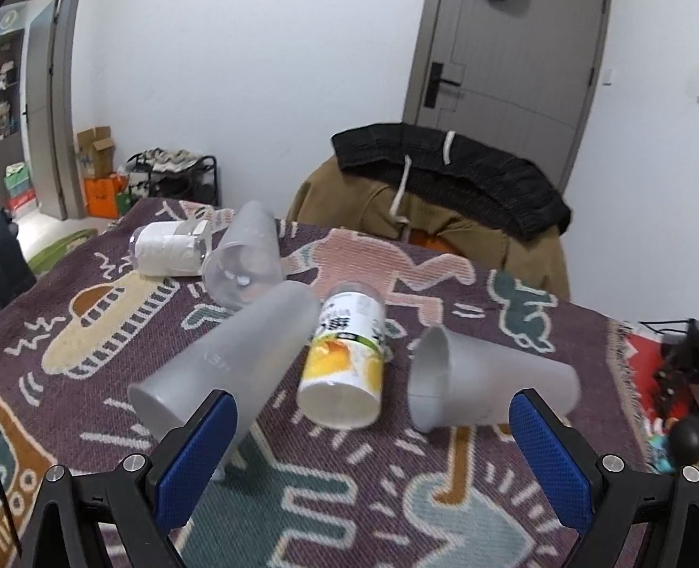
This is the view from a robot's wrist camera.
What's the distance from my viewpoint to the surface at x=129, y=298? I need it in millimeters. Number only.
345
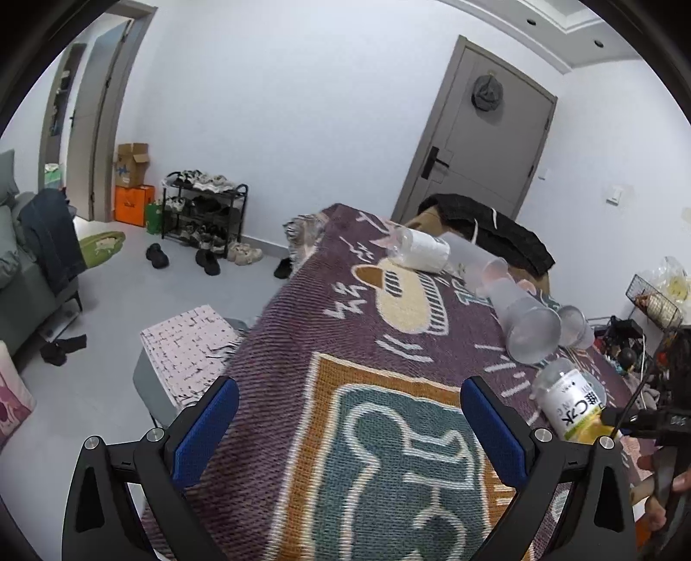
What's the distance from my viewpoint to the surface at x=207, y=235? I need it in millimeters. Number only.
1641
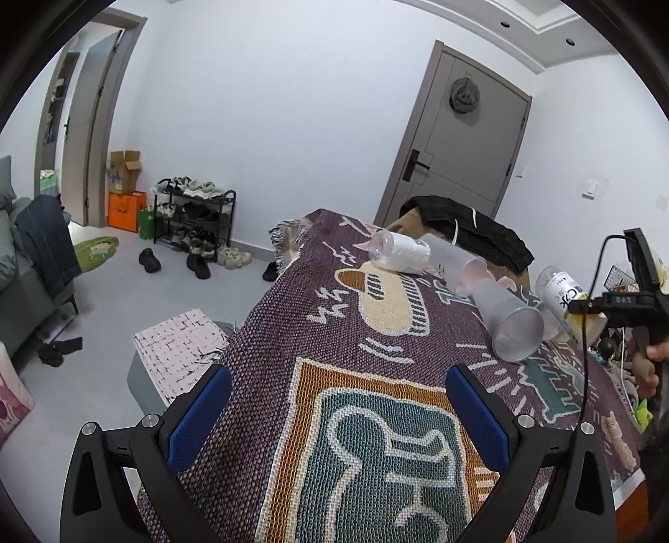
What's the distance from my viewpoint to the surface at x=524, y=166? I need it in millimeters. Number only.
1350
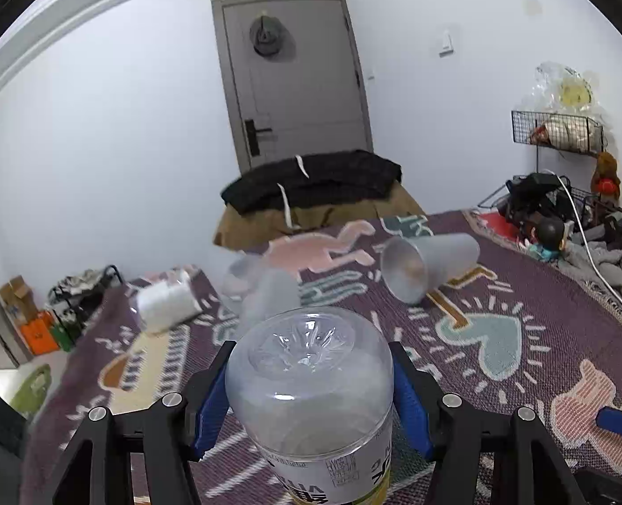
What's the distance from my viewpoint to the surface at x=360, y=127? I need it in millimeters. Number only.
1713
